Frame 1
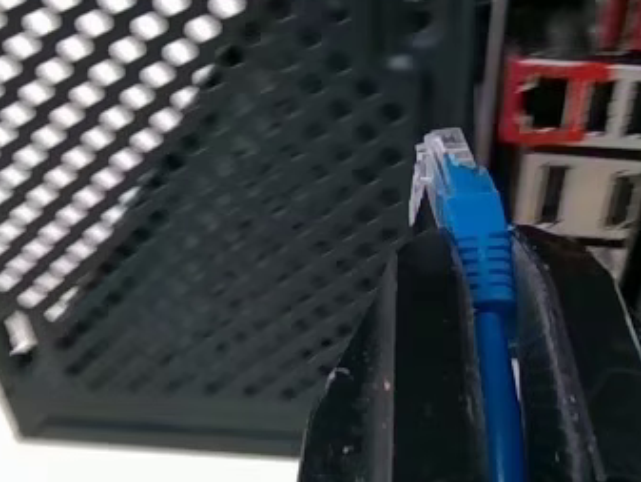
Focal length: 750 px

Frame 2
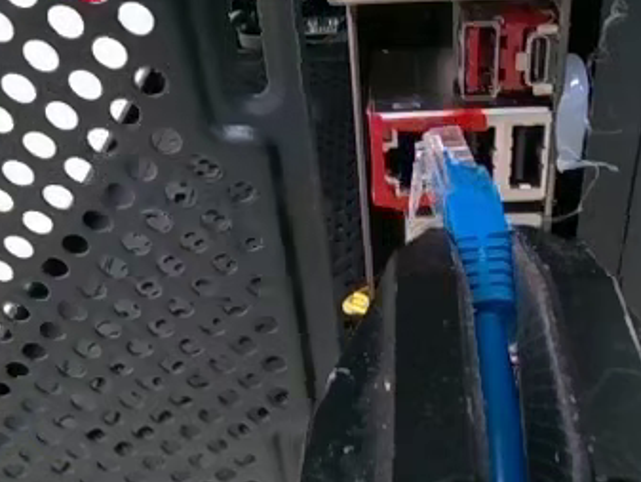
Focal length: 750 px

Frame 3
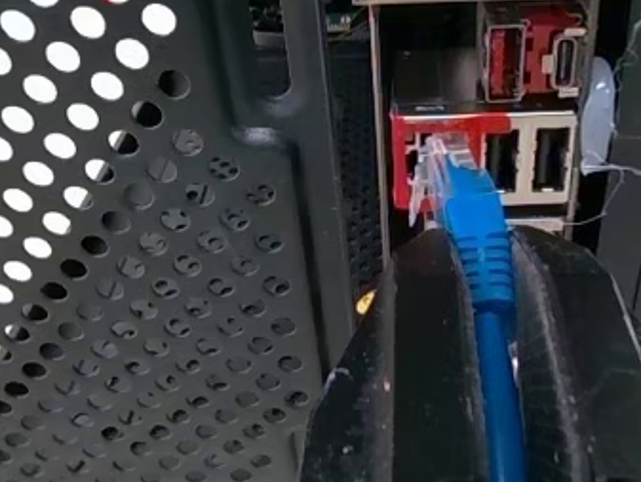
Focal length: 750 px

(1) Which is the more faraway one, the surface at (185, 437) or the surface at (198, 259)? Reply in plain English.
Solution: Of the two, the surface at (185, 437) and the surface at (198, 259), the farther is the surface at (185, 437).
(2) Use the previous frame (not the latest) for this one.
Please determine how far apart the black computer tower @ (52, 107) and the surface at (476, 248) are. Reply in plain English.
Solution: The black computer tower @ (52, 107) and the surface at (476, 248) are 74 millimetres apart.
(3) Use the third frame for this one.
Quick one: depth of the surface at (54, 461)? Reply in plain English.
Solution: The range from the camera to the surface at (54, 461) is 180 millimetres.
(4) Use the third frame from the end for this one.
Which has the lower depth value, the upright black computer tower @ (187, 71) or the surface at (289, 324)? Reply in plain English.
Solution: Of the surface at (289, 324) and the upright black computer tower @ (187, 71), the one nearer the lens is the upright black computer tower @ (187, 71).
